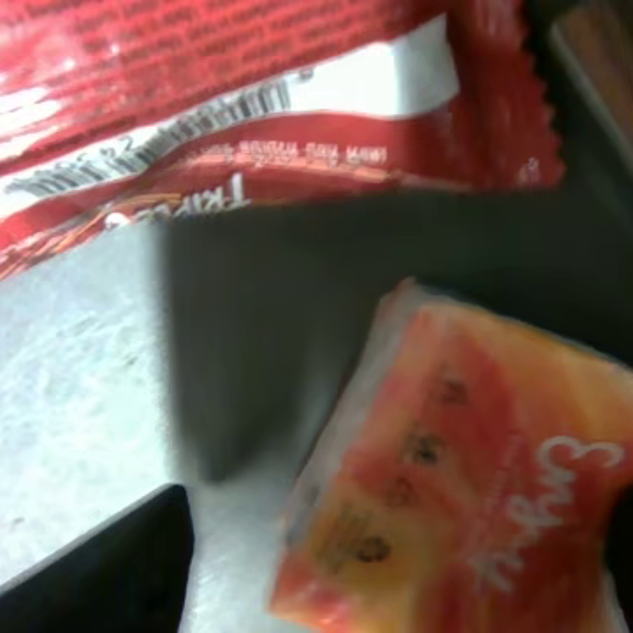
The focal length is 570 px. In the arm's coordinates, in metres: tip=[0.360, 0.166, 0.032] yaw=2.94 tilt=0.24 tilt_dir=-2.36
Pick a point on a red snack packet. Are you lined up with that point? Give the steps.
Red snack packet: pixel (148, 106)
Where the gripper would land: (391, 519)
Error right in the image: about -0.030 m
Error up in the image: about 0.064 m
Image right, in the arm's axes = (cos(yaw), sin(yaw)) = (cos(2.94), sin(2.94)) = (-0.980, 0.200)
Image up, in the arm's axes = (-sin(yaw), cos(yaw)) = (-0.200, -0.980)
Move = error right * image right + error up * image up = -0.030 * (-0.980, 0.200) + 0.064 * (-0.200, -0.980) = (0.017, -0.069) m
Goal = tip + move = (0.360, 0.166) + (0.017, -0.069) = (0.377, 0.097) m
Length of the move = sqrt(0.017^2 + (-0.069)^2) = 0.071 m
Lined up (within 0.02 m)? 0.071 >= 0.02, so no
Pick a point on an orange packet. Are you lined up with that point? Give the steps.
Orange packet: pixel (516, 459)
Where the gripper would land: (391, 519)
Error right in the image: about 0.017 m
Error up in the image: about 0.016 m
Image right, in the arm's axes = (cos(yaw), sin(yaw)) = (cos(2.94), sin(2.94)) = (-0.980, 0.200)
Image up, in the arm's axes = (-sin(yaw), cos(yaw)) = (-0.200, -0.980)
Move = error right * image right + error up * image up = 0.017 * (-0.980, 0.200) + 0.016 * (-0.200, -0.980) = (-0.020, -0.012) m
Goal = tip + move = (0.360, 0.166) + (-0.020, -0.012) = (0.340, 0.154) m
Length of the move = sqrt((-0.020)^2 + (-0.012)^2) = 0.023 m
Lined up (within 0.02 m)? 0.023 >= 0.02, so no
